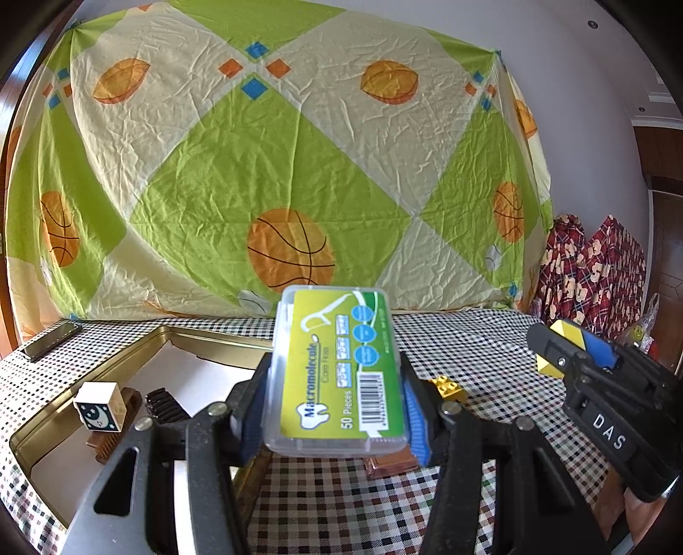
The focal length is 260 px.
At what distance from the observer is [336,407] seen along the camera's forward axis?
8.3cm

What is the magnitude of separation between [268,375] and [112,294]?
49.4 cm

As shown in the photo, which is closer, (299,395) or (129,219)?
(299,395)

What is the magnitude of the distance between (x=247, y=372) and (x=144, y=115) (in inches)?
18.68

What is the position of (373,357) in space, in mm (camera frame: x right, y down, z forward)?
(15, 25, 98)

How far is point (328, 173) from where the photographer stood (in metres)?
0.42

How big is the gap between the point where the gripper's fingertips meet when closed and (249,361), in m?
0.21

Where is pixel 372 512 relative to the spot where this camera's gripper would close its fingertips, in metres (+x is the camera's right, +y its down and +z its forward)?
(0.027, 0.122, 0.004)

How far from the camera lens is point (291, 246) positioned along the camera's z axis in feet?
1.42

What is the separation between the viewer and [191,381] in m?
0.26

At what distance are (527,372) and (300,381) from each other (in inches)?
15.35

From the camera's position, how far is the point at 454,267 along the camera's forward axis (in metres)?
0.53

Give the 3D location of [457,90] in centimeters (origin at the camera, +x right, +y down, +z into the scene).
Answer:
(29.8, -48.4, 43.3)

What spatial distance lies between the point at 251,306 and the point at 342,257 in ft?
0.62

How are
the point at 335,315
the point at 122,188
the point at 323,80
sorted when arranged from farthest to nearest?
the point at 323,80 → the point at 122,188 → the point at 335,315

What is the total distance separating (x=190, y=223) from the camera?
14.92 inches

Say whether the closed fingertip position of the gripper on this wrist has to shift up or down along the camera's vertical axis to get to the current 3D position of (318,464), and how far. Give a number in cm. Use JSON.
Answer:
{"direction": "down", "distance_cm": 10.8}

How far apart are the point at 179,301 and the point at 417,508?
48.3cm

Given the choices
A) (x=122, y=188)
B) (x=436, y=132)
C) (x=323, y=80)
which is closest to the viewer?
(x=122, y=188)

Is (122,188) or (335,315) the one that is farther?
(122,188)

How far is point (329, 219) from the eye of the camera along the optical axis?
0.44m

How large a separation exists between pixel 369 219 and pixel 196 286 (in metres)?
0.34

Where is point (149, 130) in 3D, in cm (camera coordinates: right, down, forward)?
(-32.2, -28.2, 30.5)

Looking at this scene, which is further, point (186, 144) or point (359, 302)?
point (186, 144)

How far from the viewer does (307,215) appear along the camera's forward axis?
42.7 cm

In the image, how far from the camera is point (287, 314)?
0.365 feet

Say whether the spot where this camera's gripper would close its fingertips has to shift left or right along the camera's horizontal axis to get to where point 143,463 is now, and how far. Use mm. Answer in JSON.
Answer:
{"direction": "left", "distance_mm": 52}
